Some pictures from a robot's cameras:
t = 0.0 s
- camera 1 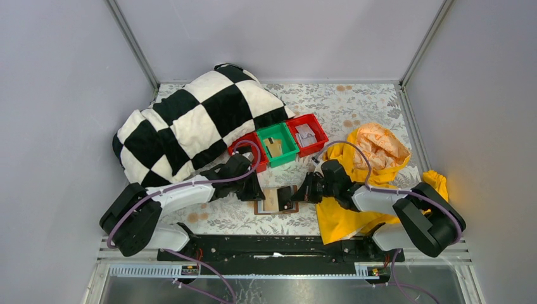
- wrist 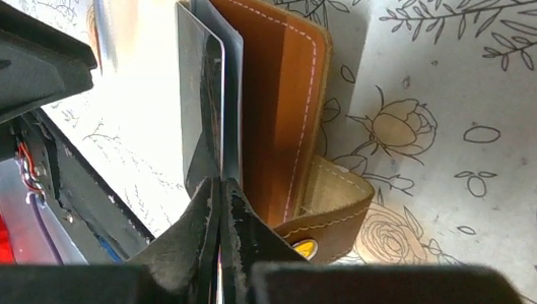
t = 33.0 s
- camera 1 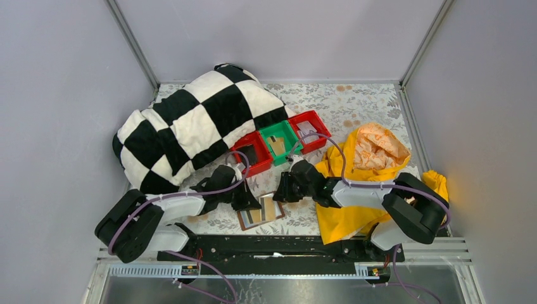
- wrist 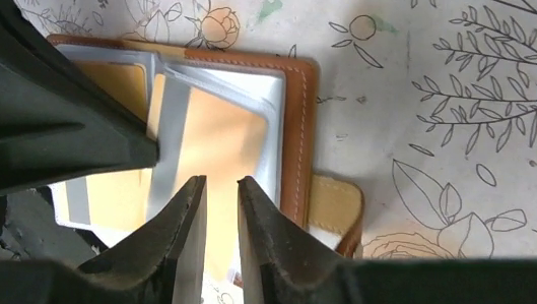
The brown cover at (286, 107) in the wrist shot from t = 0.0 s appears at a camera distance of 125 millimetres.
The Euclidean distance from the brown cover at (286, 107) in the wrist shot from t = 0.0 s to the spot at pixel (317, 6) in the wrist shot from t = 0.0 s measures 33 millimetres.
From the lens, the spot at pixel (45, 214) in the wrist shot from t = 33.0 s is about 292 millimetres away.
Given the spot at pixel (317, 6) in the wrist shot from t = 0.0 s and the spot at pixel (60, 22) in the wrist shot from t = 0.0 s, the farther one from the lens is the spot at pixel (60, 22) in the wrist shot from t = 0.0 s.
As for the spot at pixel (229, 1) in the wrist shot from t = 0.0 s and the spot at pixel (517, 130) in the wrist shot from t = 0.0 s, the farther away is the spot at pixel (229, 1) in the wrist shot from t = 0.0 s.
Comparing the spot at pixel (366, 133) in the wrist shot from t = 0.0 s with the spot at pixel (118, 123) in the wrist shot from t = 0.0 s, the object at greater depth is the spot at pixel (118, 123) in the wrist shot from t = 0.0 s.
